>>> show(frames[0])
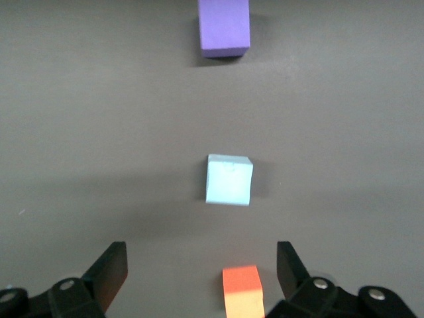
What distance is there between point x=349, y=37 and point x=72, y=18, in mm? Approximately 402mm
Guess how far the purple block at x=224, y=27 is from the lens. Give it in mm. Approximately 315mm
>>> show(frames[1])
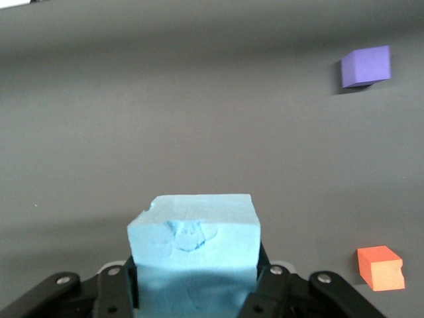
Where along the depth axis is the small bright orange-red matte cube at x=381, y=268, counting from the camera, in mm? Approximately 508mm
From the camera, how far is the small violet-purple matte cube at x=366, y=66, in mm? Approximately 469mm
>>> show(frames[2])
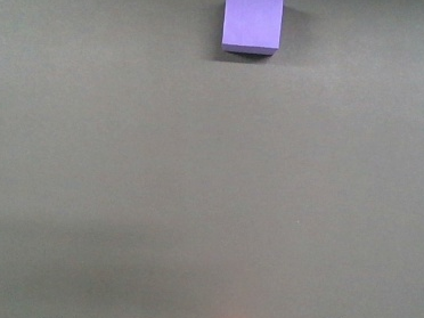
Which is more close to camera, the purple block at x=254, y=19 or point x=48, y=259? The purple block at x=254, y=19
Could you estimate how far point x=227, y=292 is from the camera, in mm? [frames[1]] Approximately 135mm
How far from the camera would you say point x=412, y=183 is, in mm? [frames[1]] Approximately 541mm
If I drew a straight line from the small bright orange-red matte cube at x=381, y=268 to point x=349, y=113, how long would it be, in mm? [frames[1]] Approximately 320mm
